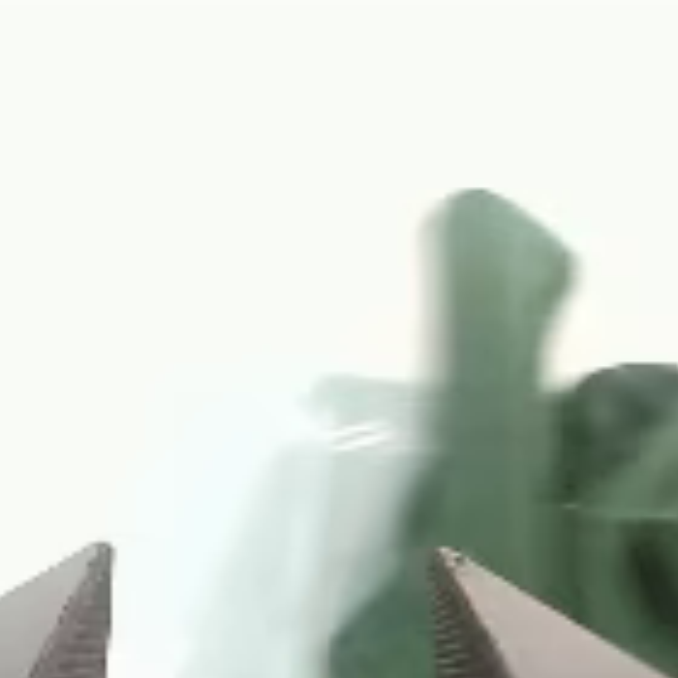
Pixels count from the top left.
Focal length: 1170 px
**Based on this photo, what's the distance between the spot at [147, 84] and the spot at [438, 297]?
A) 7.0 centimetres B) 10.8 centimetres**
B

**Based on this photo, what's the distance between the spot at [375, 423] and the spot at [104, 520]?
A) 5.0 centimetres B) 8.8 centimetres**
B

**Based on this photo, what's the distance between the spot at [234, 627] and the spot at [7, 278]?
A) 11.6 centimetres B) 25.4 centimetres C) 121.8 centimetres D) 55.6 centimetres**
A

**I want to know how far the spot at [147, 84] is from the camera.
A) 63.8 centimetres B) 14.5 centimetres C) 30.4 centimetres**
C

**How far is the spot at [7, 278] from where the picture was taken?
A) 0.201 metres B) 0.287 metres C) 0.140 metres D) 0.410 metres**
B

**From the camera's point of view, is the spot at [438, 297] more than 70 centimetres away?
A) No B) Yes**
A

